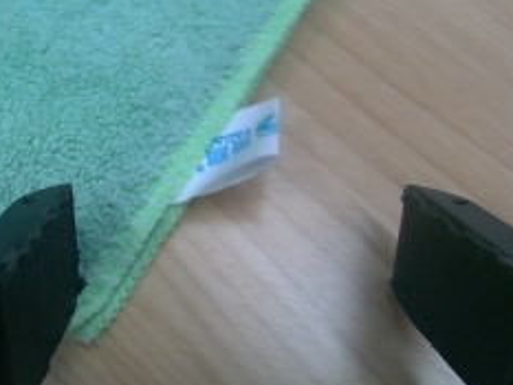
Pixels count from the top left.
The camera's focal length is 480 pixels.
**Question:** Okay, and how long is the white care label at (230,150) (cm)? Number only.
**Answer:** 2.6

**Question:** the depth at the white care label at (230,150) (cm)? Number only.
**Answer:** 9.8

